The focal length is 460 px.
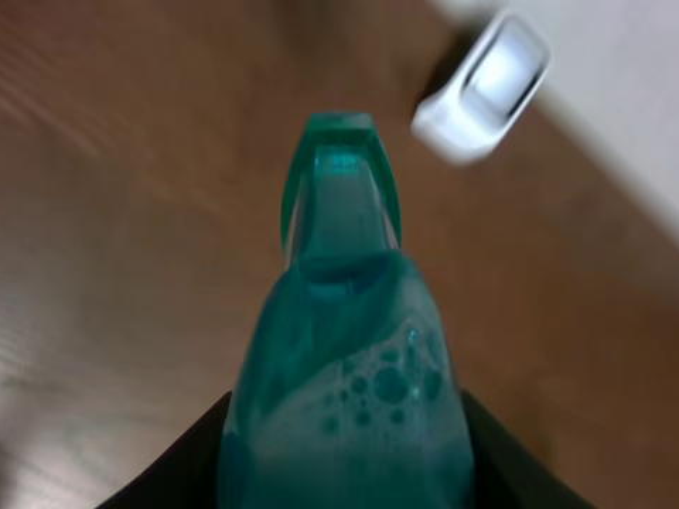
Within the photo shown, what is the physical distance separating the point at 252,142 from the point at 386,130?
0.15m

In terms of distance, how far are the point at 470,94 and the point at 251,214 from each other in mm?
254

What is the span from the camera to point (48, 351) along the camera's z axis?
37.2 centimetres

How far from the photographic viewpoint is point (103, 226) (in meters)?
0.39

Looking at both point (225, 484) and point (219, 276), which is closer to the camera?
point (225, 484)

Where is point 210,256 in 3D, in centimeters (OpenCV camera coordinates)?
(-12.0, 0.2, 42.7)

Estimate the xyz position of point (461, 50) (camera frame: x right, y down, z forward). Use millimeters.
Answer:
(146, -243, 546)

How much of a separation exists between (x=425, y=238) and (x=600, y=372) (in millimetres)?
392

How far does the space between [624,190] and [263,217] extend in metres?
0.57

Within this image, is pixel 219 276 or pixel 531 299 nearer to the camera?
pixel 219 276

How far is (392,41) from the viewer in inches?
19.83

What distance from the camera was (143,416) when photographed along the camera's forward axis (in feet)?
1.34

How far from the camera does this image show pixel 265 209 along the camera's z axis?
0.45 meters

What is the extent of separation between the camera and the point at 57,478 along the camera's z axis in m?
0.38

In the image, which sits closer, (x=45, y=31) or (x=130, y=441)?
(x=45, y=31)

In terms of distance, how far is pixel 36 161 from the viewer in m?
0.36

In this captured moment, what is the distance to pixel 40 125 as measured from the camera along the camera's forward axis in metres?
0.36

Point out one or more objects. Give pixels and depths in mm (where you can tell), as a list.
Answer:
- bottle (344, 352)
- scanner (487, 86): 472 mm
